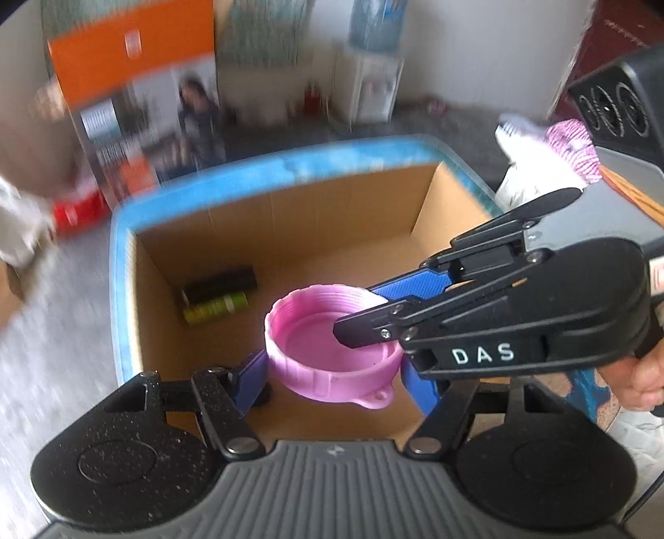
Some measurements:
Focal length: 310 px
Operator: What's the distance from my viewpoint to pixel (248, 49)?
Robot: 1.127 m
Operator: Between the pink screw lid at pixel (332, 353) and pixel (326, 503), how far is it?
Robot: 0.100 m
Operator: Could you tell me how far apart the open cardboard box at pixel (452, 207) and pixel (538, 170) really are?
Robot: 0.386 m
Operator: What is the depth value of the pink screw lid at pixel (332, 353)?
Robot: 0.145 m
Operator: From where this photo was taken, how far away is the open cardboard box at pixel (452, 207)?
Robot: 0.312 m
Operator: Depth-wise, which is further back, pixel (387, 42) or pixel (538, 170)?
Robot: pixel (387, 42)
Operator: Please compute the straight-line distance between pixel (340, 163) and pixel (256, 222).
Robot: 0.245 m
